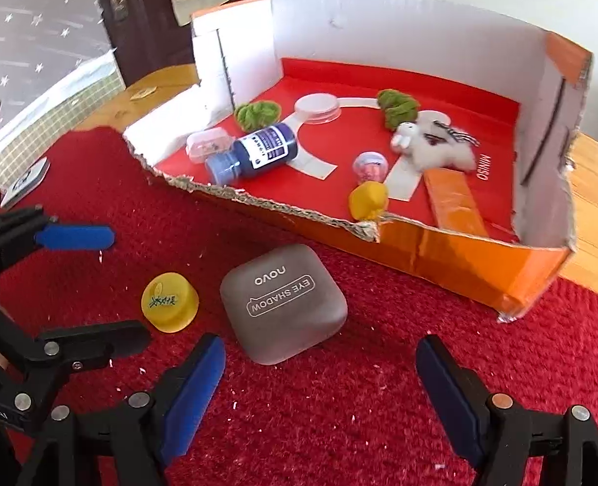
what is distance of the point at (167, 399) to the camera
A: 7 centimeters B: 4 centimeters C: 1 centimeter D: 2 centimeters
A
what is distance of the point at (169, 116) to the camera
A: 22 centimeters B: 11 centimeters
A
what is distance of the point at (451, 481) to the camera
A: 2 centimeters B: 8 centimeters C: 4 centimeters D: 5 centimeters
B
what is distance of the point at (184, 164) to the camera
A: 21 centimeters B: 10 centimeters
A
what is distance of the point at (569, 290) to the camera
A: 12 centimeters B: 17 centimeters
A
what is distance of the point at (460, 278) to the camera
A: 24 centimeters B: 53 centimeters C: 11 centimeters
C
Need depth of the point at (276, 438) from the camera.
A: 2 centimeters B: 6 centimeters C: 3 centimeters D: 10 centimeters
D
